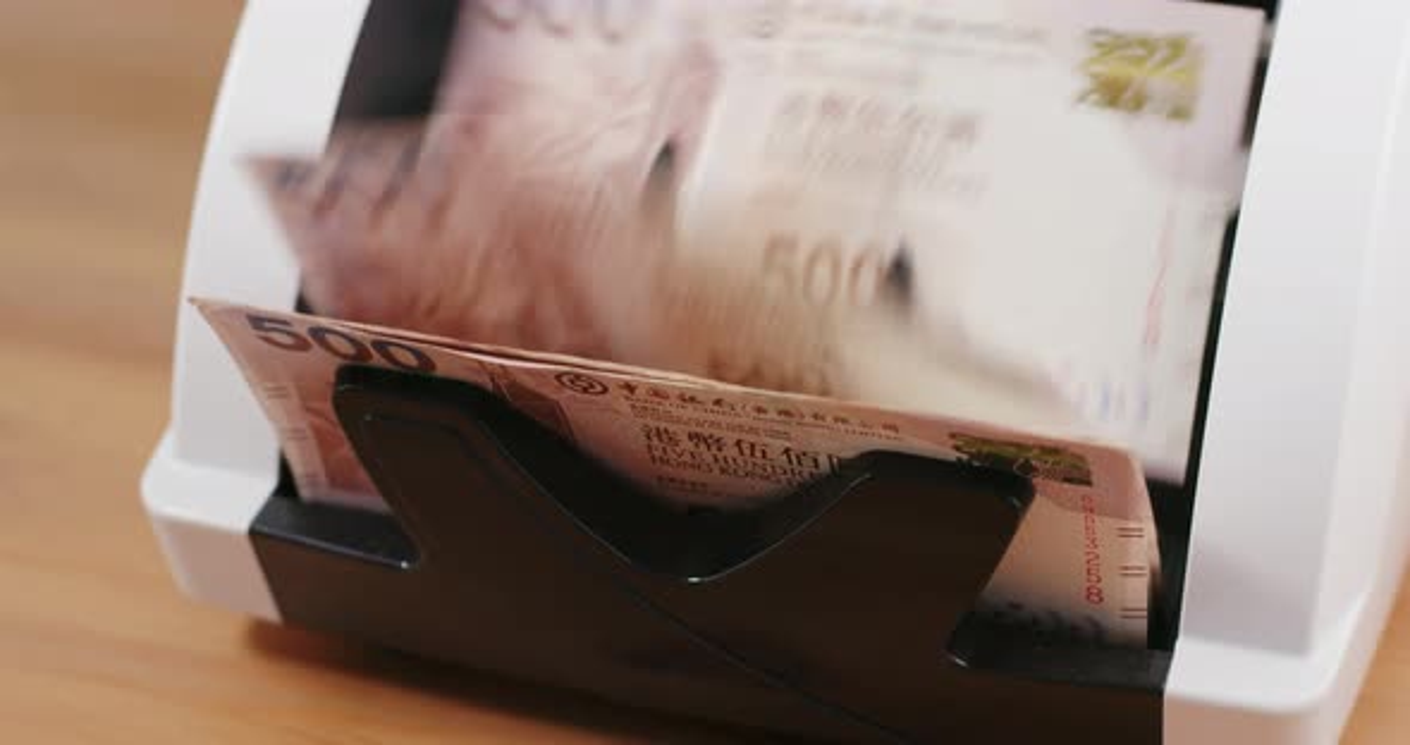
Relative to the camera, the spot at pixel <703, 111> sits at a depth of 557 mm.
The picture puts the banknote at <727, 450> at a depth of 542 mm.
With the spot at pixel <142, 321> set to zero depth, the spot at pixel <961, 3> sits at -147 mm.
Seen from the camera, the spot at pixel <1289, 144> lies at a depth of 521 mm.
